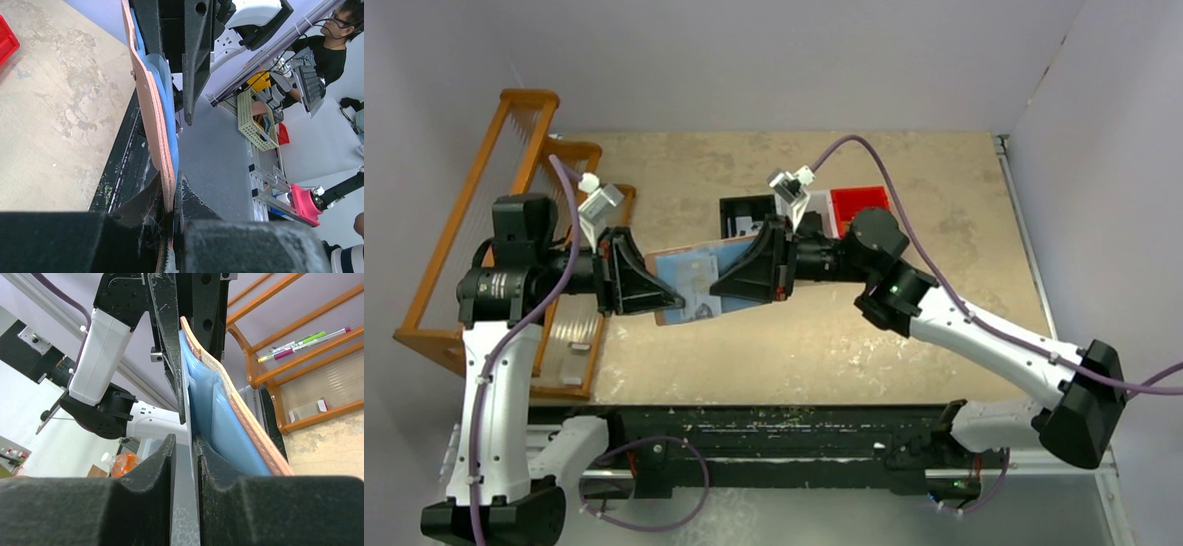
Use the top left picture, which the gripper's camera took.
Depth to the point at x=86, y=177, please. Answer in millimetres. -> 478 millimetres
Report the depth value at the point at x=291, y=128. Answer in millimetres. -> 3509 millimetres
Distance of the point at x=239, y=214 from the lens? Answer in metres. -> 0.739 metres
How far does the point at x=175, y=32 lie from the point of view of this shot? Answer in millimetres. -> 186 millimetres
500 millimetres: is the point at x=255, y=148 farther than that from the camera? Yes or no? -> yes
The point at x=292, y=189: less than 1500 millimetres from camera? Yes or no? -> yes
